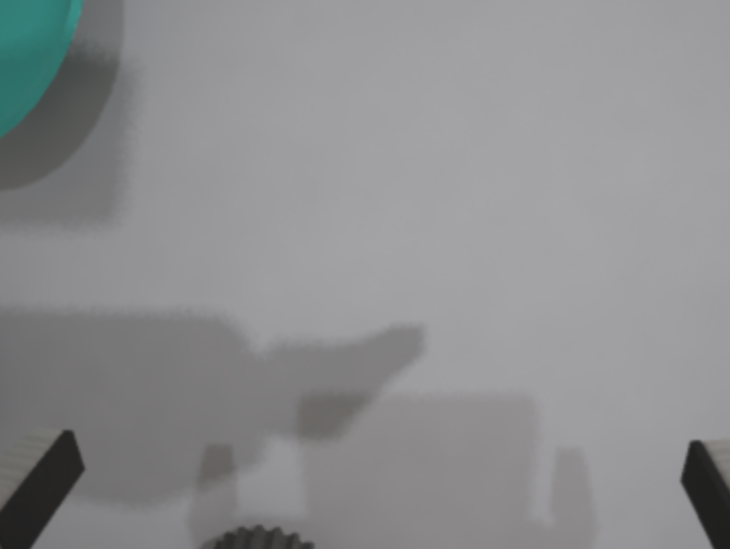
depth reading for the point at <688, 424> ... 0.199 meters.
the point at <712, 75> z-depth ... 0.156 meters.
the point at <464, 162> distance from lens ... 0.171 meters.
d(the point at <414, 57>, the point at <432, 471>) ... 0.133 meters.
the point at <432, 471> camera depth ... 0.210 meters.
